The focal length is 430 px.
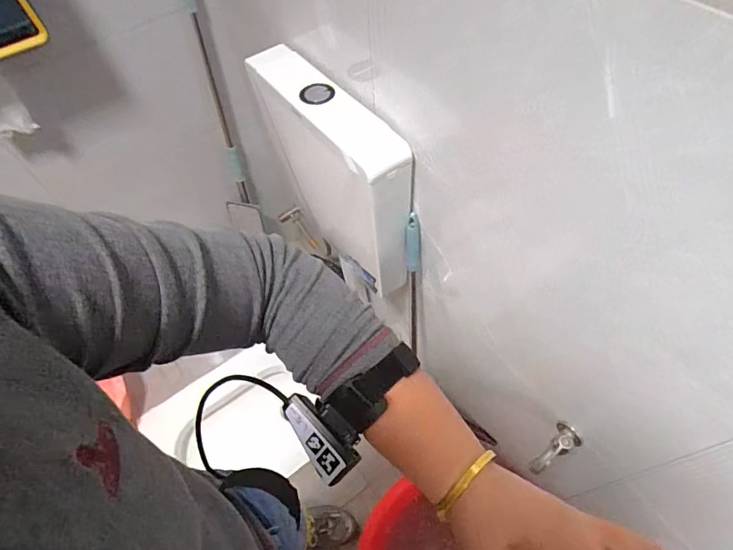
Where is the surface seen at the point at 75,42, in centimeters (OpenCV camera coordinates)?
(-57.6, -46.0, 86.0)

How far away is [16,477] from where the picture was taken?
0.507 feet

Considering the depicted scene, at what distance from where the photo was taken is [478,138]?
55.7 cm

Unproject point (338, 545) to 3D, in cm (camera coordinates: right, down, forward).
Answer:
(-6.7, 66.0, 105.1)

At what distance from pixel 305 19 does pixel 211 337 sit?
87.6 cm

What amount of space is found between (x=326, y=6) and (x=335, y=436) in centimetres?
84.8

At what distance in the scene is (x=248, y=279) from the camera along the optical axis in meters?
0.29

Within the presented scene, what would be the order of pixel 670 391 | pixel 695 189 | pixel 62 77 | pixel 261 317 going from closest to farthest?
1. pixel 261 317
2. pixel 695 189
3. pixel 670 391
4. pixel 62 77

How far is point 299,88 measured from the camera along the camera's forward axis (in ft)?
2.22

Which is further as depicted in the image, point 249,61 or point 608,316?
point 249,61

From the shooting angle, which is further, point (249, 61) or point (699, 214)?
point (249, 61)

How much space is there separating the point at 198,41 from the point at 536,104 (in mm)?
825

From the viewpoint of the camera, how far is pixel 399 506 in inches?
37.46

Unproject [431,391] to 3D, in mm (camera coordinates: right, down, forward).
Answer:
(46, 83, 304)

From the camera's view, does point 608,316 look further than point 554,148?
Yes

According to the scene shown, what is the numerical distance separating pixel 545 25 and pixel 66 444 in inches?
17.63

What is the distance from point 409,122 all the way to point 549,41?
26.8 cm

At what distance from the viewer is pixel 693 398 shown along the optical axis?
0.45m

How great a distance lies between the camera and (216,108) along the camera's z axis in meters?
1.05

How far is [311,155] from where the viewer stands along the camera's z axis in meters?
0.77

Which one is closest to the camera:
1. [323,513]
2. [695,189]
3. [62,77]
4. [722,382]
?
[695,189]

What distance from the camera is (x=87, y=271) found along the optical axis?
0.21 meters

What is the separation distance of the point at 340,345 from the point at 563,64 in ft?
1.03
